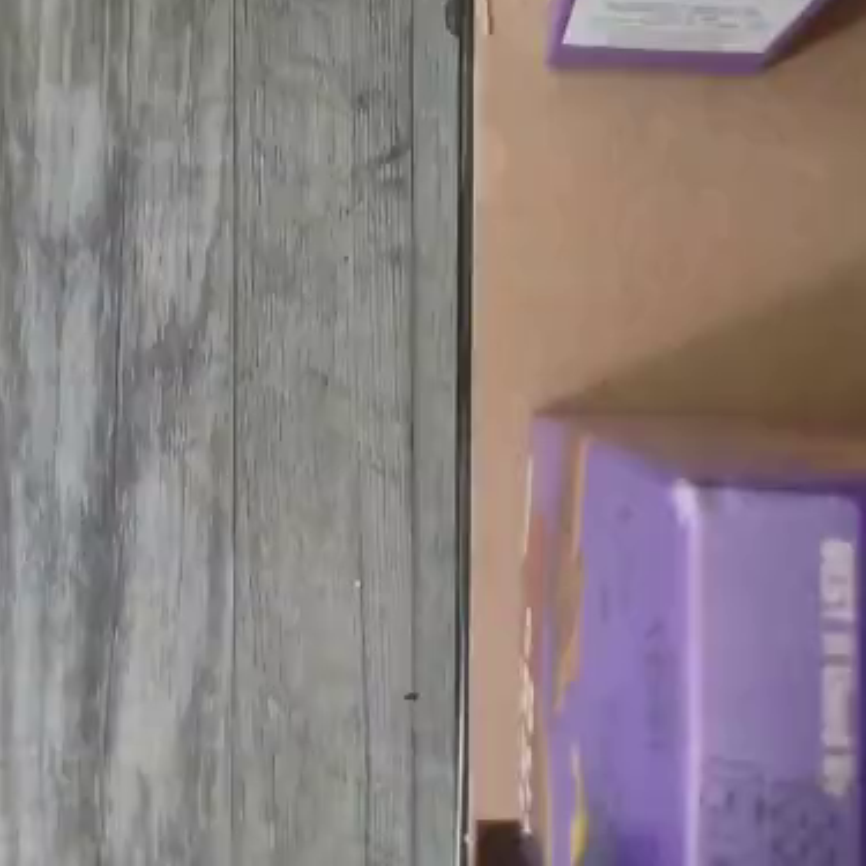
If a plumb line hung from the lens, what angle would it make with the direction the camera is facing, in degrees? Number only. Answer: 4
